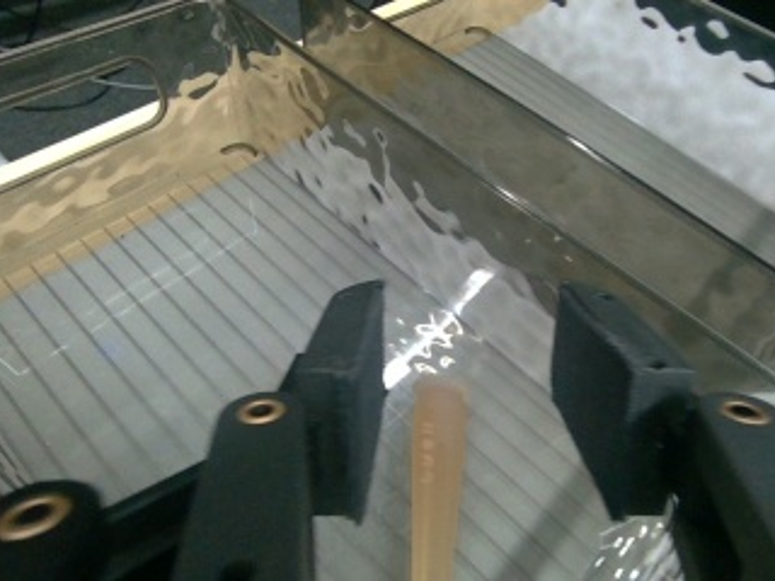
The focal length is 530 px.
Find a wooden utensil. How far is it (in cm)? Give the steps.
Position in the image: (437, 485)
Edge pixels: (410, 477), (461, 479)
Size in the image = sqrt((461 - 410)**2 + (479 - 477)**2) = 51 px
Real size ~ 1.8 cm
Depth = focal length * real size / size in the image = 530 * 1.8 / 51 = 18.7 cm
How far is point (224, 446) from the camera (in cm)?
6.2
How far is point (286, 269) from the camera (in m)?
0.22
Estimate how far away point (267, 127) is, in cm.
25.1
